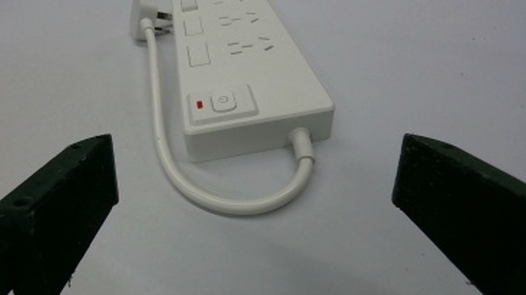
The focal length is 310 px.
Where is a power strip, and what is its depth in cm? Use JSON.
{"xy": [254, 95], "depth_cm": 18.6}
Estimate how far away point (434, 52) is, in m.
0.242
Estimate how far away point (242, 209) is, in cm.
15.5
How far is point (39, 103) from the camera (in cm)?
23.7
